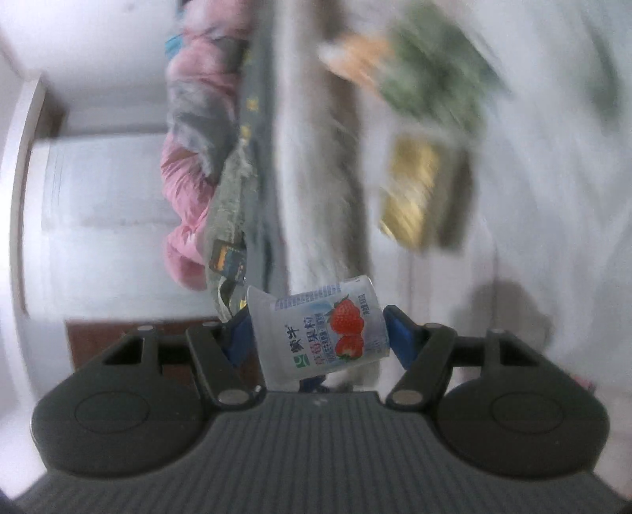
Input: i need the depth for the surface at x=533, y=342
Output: ~0.4 ft
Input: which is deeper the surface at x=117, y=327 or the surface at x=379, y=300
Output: the surface at x=117, y=327
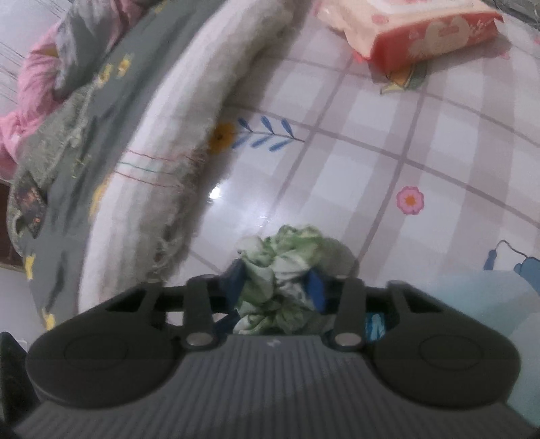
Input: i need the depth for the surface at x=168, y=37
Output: ~0.9 ft
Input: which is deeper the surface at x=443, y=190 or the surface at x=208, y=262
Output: the surface at x=208, y=262
